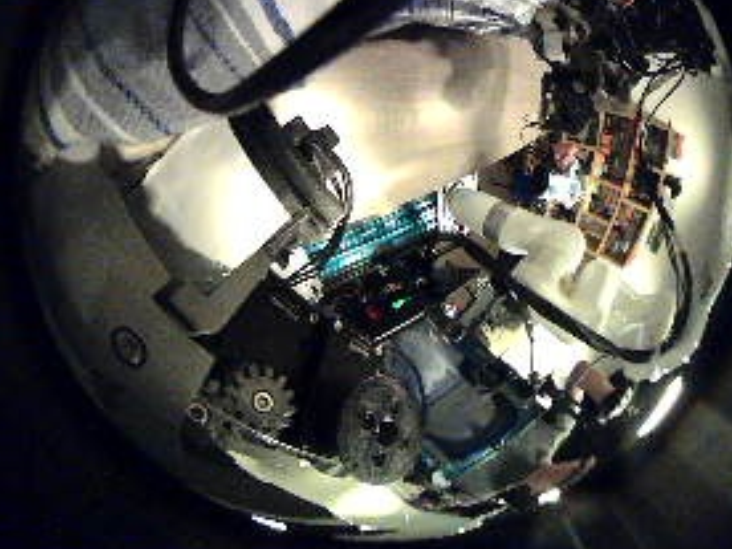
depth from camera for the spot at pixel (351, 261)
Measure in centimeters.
About 46.9 cm.
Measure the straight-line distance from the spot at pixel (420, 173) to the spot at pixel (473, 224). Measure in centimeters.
About 21.1 cm.
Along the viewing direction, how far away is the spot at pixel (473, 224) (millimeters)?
About 406 mm.
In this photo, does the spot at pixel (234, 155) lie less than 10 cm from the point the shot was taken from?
No.
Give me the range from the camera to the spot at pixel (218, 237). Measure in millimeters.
About 227 mm.
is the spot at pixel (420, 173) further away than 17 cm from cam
Yes.
